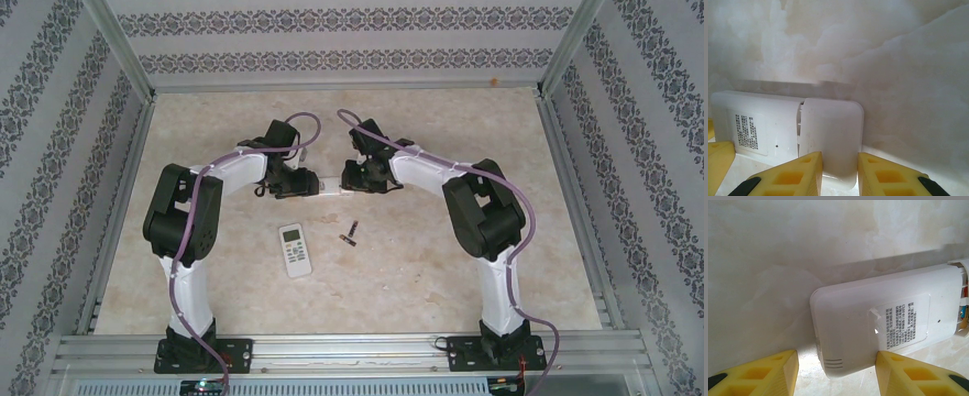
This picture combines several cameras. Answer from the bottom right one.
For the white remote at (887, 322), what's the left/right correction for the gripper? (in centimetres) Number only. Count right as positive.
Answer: 2.8
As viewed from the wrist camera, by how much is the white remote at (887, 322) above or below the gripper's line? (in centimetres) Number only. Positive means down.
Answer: -2.2
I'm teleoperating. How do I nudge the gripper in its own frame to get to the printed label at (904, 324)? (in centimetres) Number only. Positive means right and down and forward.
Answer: [3.8, -1.8, 0.8]
